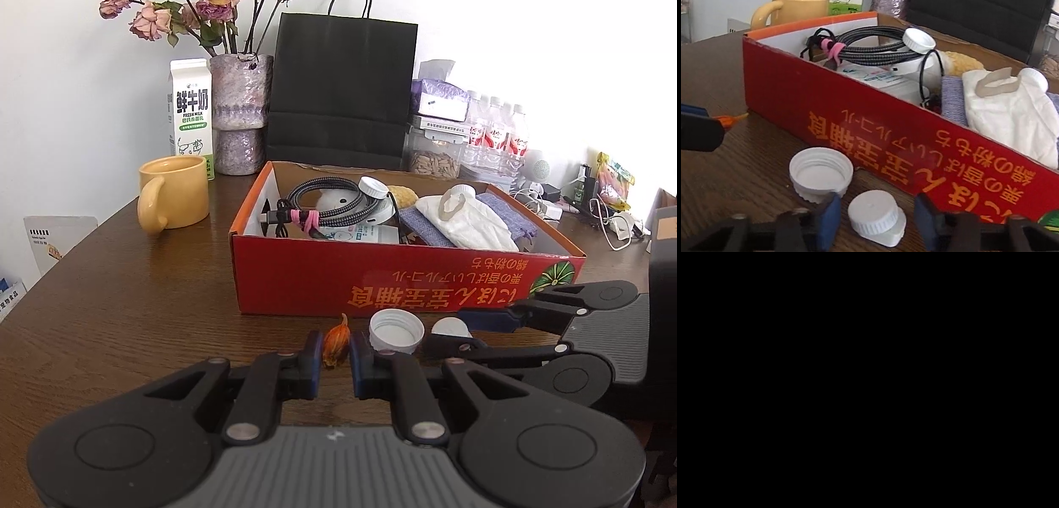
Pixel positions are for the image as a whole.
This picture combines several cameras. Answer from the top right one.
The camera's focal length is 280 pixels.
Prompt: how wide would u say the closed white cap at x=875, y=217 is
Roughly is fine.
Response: 4 cm

